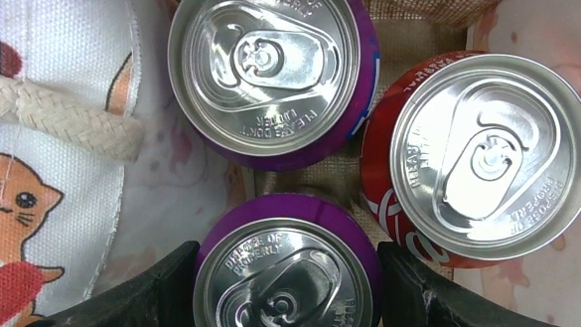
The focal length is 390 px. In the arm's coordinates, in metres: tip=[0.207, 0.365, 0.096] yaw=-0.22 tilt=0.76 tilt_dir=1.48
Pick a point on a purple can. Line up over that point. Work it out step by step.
Purple can: at (274, 48)
Going straight down, the gripper lands at: (290, 247)
Gap right in the picture ≈ 0.002 m
Gap up in the picture ≈ 0.064 m
Picture right, in the arm's axes = (cos(yaw), sin(yaw)) = (cos(-0.22), sin(-0.22)) = (0.976, -0.218)
Picture up, in the arm's axes = (-sin(yaw), cos(yaw)) = (0.218, 0.976)
Move = gap right × picture right + gap up × picture up = 0.002 × (0.976, -0.218) + 0.064 × (0.218, 0.976) = (0.016, 0.062) m
New position = tip + move = (0.207, 0.365) + (0.016, 0.062) = (0.223, 0.427) m
Distance to move = √(0.016² + 0.062²) = 0.064 m
Lined up to begin with (within 0.02 m)? 0.064 ≥ 0.02, so no
